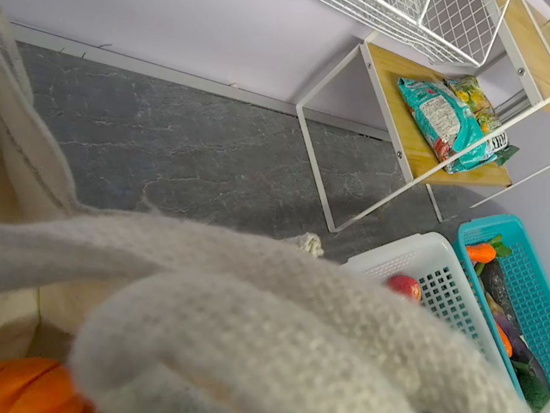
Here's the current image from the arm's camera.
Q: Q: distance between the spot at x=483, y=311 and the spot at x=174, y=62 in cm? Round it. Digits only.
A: 53
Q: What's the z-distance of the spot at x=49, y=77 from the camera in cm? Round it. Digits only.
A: 48
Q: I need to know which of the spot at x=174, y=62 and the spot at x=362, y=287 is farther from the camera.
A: spot at x=174, y=62
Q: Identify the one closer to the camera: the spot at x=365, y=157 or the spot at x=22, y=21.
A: spot at x=22, y=21
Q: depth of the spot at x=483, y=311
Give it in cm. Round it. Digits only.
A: 53
